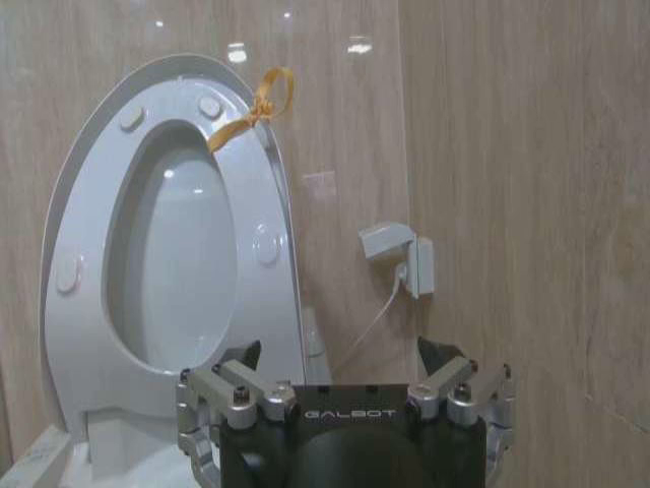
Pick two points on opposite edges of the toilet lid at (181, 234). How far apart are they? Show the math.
Real span ~ 36.3 cm
Opposite edges: (43, 264), (288, 211)
Apparent span = sqrt((288 - 43)**2 + (264 - 211)**2) = 251 px
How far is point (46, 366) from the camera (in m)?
0.452
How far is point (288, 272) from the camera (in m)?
0.461
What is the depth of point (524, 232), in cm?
42.3
